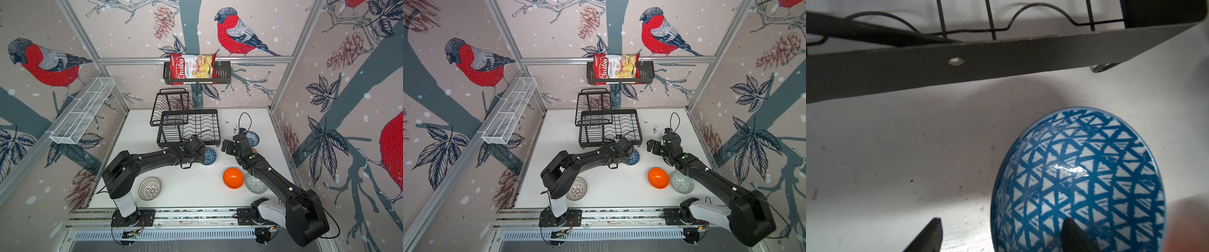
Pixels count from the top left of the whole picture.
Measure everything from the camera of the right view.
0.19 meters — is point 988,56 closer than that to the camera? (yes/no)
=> Yes
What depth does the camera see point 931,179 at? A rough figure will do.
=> The scene depth at point 931,179 is 0.14 meters.
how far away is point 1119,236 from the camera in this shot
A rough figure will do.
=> Point 1119,236 lies at roughly 0.13 meters from the camera.
